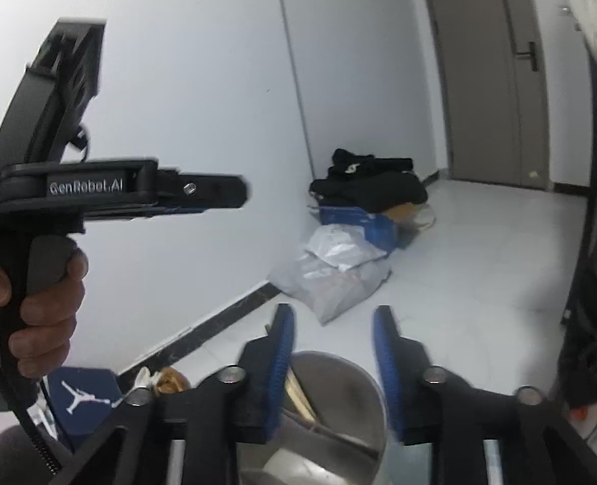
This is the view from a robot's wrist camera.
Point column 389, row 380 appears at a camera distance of 0.089 m.
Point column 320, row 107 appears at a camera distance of 1.386 m.
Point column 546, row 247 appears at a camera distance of 1.184 m.
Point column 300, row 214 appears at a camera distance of 1.427 m.
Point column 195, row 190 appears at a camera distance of 0.156 m.
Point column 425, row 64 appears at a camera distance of 1.990 m.
